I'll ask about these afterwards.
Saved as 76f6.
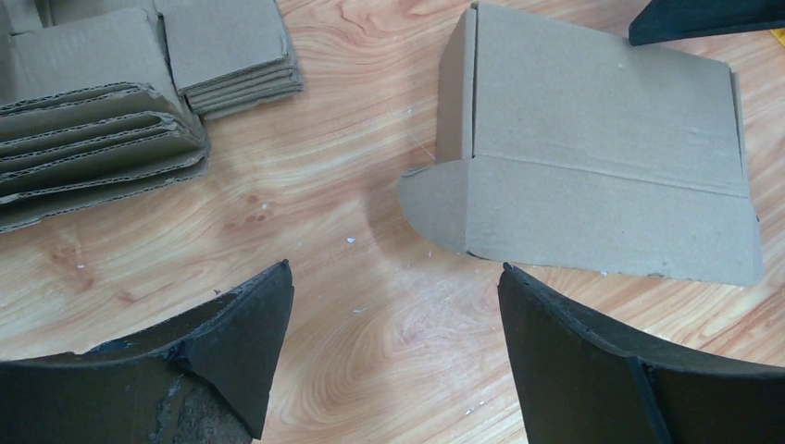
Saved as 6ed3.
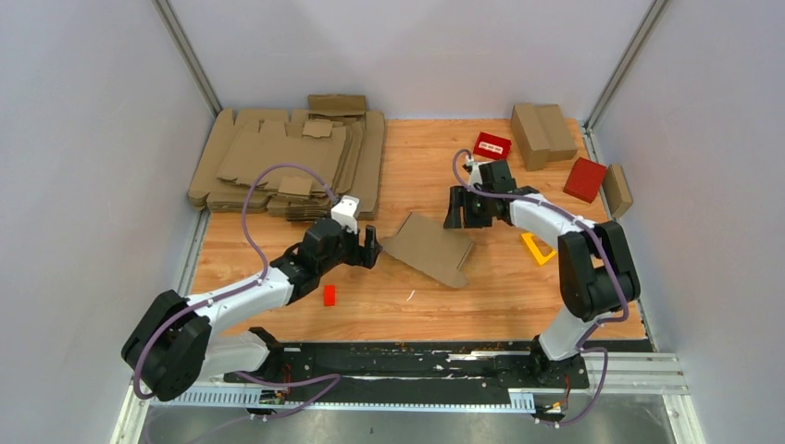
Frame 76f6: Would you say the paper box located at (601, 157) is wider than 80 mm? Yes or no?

Yes.

